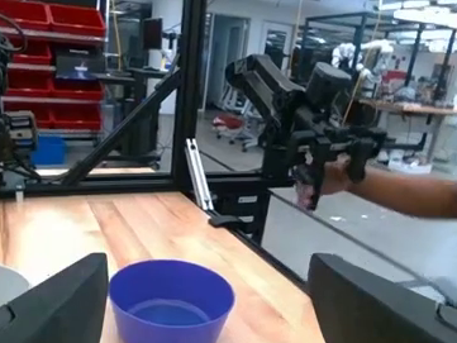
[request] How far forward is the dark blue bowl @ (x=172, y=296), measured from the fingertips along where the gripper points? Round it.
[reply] 28 centimetres.
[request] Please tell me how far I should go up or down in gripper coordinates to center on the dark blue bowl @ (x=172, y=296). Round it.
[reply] Down by 19 centimetres.
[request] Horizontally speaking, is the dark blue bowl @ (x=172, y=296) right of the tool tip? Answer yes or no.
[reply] No.
